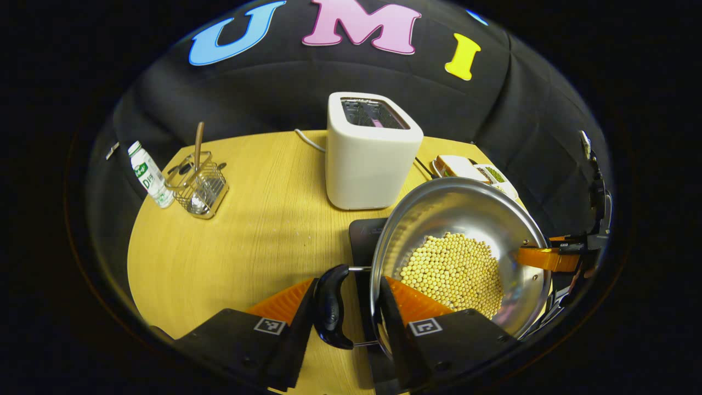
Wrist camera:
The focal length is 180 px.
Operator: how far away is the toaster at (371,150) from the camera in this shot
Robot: Somewhere near 194 millimeters.
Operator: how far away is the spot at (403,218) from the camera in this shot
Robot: Somewhere near 167 millimeters.
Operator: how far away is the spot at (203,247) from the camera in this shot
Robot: Somewhere near 216 millimeters.
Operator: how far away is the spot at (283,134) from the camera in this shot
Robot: Somewhere near 473 millimeters.
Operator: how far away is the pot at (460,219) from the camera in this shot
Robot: Somewhere near 220 millimeters.
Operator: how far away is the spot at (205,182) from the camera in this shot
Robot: Somewhere near 235 millimeters.
